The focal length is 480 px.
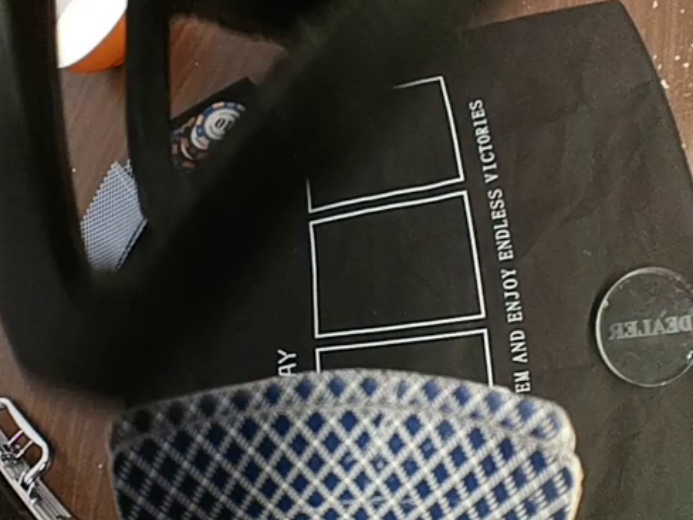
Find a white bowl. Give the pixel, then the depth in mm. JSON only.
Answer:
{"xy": [93, 29], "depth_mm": 384}

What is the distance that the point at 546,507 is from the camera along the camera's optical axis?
5.0 centimetres

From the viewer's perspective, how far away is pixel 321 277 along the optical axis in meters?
0.28

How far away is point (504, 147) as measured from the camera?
257mm

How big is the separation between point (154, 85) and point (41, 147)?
88mm

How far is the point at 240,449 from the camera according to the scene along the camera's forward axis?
0.179 ft

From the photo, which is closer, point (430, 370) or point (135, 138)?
point (135, 138)

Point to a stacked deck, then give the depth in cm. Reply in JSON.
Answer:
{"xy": [342, 490], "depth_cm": 5.4}

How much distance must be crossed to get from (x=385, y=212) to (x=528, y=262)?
0.284 feet

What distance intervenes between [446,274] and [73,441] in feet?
1.04

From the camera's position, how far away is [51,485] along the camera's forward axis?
32.4 cm

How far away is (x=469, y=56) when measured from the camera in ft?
0.90

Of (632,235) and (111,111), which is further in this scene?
(111,111)

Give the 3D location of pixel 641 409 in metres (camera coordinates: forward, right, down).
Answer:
(0.204, 0.151, 0.075)

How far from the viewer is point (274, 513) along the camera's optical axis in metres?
0.06

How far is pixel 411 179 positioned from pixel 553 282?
0.10 metres

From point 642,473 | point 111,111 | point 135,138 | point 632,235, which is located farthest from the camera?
point 111,111

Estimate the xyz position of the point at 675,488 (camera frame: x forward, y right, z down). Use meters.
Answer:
(0.185, 0.169, 0.114)

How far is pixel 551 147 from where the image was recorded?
24.8cm
